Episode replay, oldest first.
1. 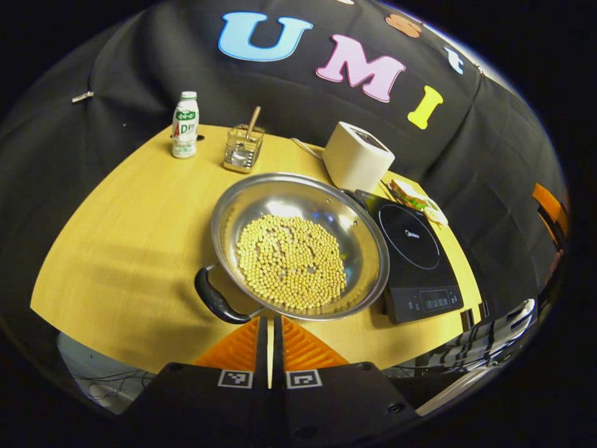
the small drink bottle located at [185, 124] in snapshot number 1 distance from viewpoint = 35 centimetres
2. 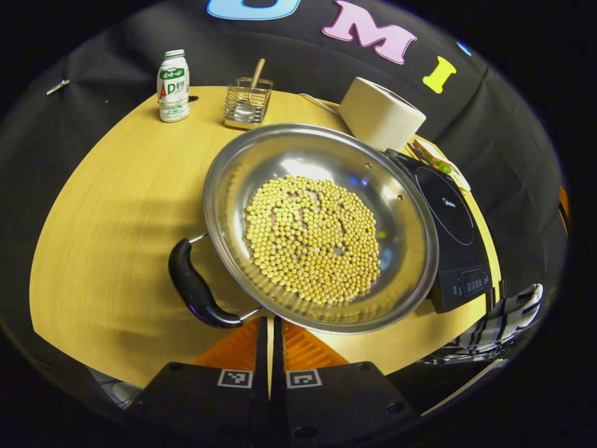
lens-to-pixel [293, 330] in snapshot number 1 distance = 11 centimetres
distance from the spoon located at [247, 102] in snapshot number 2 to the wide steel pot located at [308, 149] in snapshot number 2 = 17 centimetres
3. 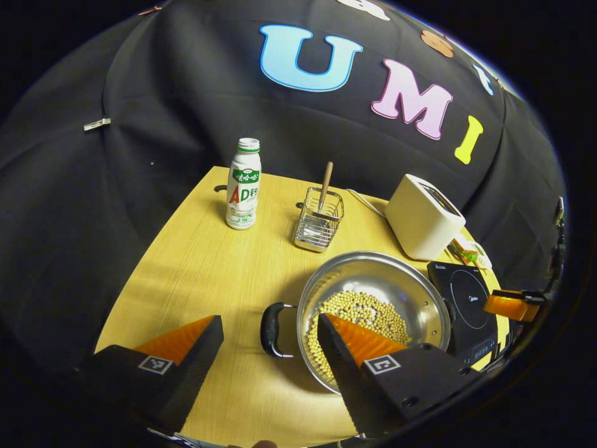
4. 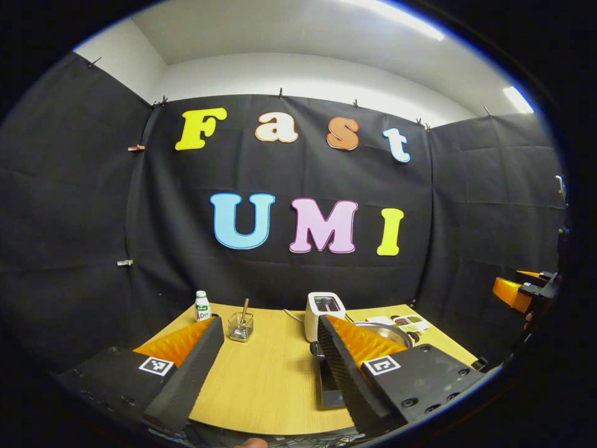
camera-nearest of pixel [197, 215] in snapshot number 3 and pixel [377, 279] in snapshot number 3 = pixel [377, 279] in snapshot number 3
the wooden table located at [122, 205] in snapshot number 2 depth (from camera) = 18 centimetres
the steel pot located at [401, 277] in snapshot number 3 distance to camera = 32 centimetres
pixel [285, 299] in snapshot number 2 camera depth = 17 centimetres
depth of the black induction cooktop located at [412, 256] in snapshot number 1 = 36 centimetres
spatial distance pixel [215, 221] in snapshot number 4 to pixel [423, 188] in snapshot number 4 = 131 centimetres
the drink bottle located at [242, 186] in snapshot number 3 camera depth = 33 centimetres
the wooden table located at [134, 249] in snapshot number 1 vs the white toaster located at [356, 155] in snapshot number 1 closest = the wooden table
